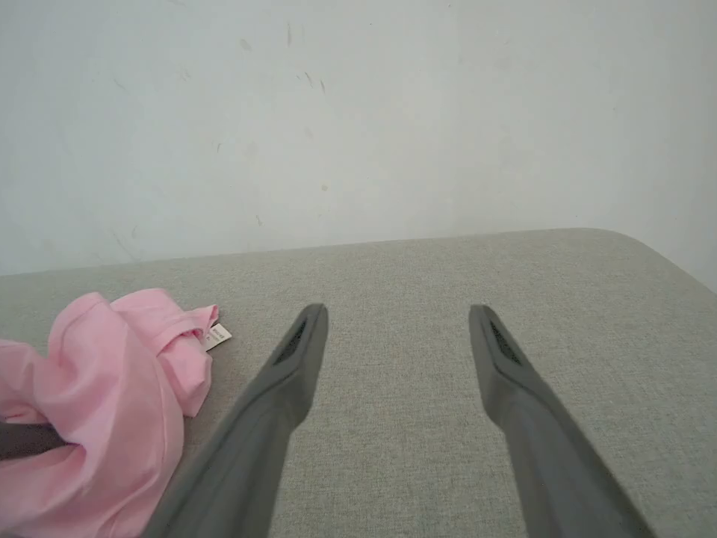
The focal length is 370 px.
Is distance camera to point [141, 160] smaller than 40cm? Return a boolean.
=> false
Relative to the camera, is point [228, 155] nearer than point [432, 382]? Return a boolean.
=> false
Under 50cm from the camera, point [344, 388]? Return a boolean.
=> true
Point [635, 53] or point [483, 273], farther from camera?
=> Point [635, 53] is the farther one.
